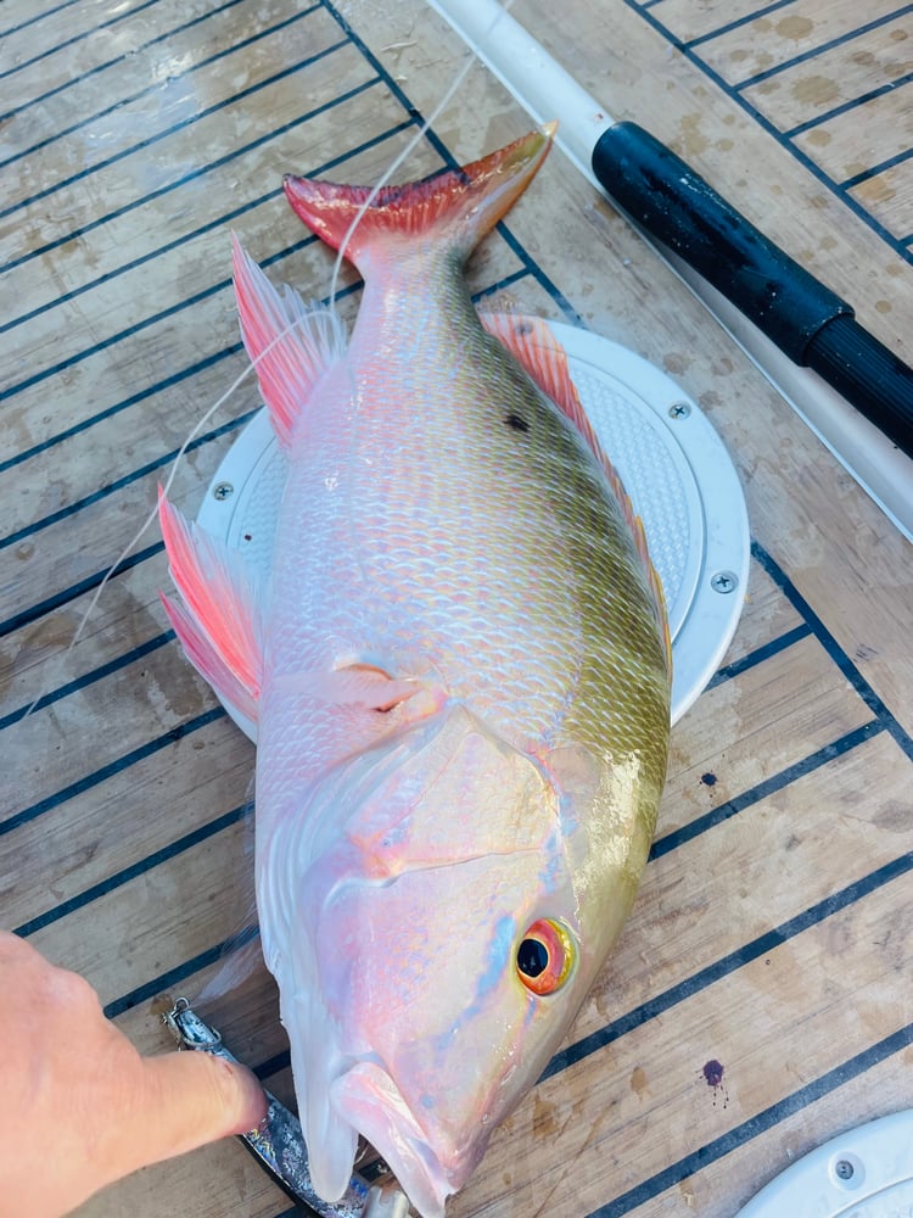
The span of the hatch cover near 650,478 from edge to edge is 200 mm.
